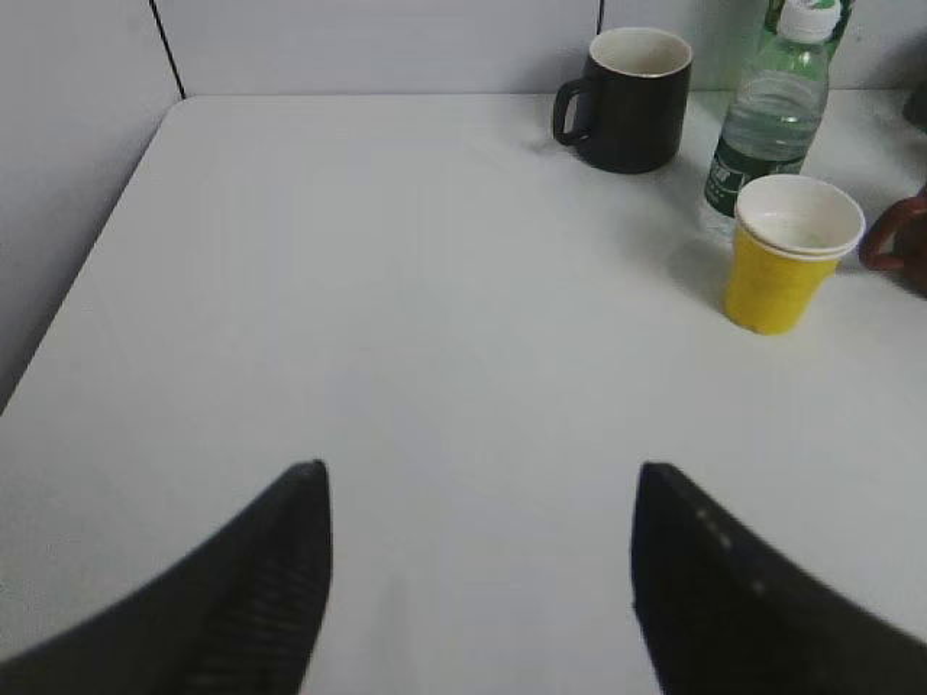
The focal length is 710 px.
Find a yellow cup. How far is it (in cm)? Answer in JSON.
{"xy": [790, 254], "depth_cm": 41.0}
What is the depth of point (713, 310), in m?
0.478
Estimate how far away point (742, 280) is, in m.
0.448
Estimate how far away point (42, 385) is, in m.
0.437
